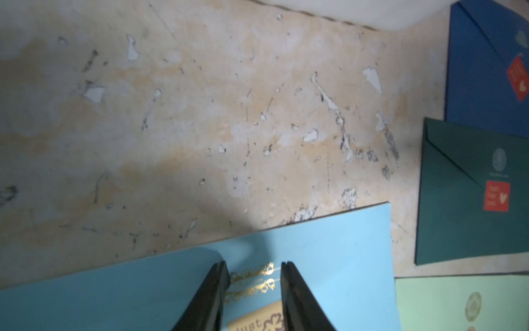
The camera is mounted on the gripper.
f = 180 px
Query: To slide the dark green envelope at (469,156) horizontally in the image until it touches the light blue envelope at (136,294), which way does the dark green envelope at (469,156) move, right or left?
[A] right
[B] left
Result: B
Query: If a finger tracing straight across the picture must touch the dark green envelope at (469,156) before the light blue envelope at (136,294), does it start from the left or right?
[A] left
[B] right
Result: B
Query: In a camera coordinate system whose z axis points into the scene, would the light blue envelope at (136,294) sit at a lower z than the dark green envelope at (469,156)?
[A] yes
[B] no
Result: A
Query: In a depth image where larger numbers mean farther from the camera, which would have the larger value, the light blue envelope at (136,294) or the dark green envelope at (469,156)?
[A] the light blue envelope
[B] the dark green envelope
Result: B
